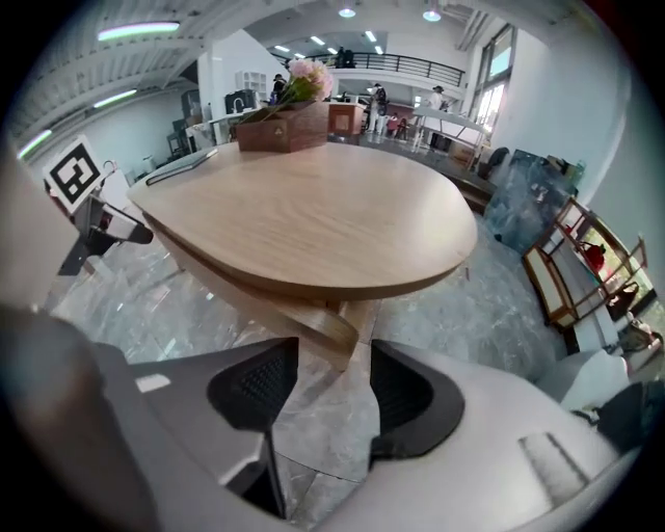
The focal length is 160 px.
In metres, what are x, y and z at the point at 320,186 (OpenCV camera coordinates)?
(-0.015, -0.084, 0.161)

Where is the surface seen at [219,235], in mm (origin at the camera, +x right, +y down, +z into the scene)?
(-85, -21, 100)

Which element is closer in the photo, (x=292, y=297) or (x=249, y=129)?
(x=292, y=297)

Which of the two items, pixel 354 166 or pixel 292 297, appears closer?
pixel 292 297

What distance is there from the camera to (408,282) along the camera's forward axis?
0.084m

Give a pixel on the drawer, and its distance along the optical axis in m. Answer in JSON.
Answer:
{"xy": [303, 318], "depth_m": 0.083}

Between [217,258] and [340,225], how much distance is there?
86 mm

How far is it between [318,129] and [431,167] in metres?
1.838

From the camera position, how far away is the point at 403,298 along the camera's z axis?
0.580 metres

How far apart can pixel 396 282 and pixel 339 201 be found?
0.306 ft

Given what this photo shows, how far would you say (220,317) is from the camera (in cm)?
47.1

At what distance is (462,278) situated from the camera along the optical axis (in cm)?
66.7

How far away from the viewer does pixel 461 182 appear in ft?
4.630

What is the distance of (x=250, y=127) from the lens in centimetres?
27.1

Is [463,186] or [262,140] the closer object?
[262,140]

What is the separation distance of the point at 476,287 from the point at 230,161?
1.068m

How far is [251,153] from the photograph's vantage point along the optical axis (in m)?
0.299

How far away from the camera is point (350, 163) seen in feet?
0.782
